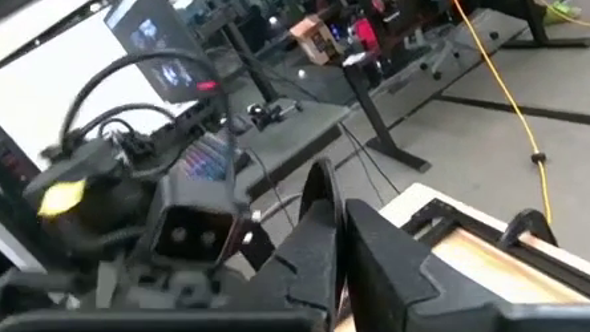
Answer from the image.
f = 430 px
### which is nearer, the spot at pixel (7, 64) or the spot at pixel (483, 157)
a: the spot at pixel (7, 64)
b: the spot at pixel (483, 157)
b

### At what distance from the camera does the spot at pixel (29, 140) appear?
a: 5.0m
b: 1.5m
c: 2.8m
c

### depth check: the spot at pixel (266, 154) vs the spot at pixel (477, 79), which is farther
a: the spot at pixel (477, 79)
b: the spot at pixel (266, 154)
a

